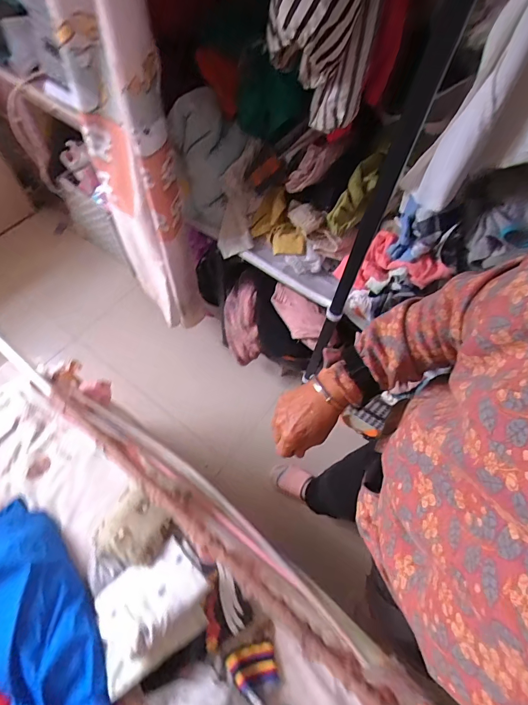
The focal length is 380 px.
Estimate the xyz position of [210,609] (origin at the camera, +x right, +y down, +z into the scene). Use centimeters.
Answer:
(-9.8, 46.8, 68.3)

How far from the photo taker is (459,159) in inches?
28.30

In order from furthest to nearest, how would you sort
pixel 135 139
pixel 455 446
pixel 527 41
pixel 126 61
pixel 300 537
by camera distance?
pixel 300 537, pixel 135 139, pixel 126 61, pixel 527 41, pixel 455 446

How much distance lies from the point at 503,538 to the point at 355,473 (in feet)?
2.16

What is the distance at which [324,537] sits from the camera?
1246 millimetres

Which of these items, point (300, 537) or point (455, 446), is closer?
point (455, 446)

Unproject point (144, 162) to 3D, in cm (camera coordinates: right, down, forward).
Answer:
(-25.6, -40.4, 80.0)

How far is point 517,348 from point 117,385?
54.50 inches

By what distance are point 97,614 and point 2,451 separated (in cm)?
40.9

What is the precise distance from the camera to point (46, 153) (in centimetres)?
140.2

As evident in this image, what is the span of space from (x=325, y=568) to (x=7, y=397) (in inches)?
41.75

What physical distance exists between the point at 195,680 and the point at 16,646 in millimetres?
301

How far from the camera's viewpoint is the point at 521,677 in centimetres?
21.3

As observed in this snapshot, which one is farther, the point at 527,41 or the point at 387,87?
the point at 387,87

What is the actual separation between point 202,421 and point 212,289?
51.7 centimetres

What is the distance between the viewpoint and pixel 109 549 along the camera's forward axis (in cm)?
70.5

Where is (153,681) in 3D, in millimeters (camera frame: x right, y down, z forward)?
(-188, 558, 638)

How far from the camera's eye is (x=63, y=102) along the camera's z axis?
3.767 ft

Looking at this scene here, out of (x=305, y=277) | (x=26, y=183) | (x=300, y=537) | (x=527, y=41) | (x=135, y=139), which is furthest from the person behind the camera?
(x=26, y=183)

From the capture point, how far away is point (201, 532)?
1.494 feet

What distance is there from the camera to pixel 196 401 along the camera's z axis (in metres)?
1.48

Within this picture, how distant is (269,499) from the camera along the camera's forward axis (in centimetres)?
129.3

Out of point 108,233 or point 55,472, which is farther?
point 108,233
